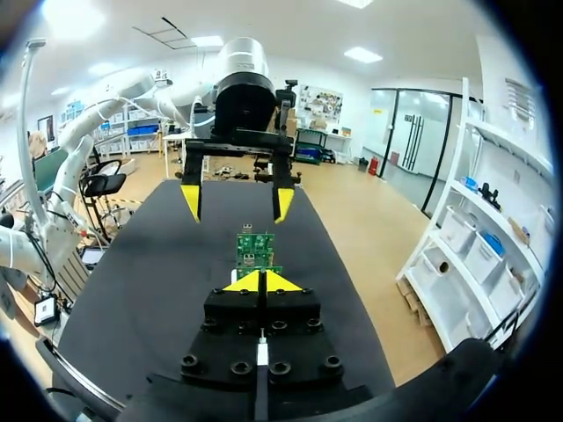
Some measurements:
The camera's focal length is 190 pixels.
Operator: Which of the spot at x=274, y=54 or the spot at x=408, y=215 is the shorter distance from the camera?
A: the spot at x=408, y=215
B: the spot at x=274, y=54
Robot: A
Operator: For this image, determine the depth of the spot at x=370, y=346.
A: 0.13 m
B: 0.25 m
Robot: B
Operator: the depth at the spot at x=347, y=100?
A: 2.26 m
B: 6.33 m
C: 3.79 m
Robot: C
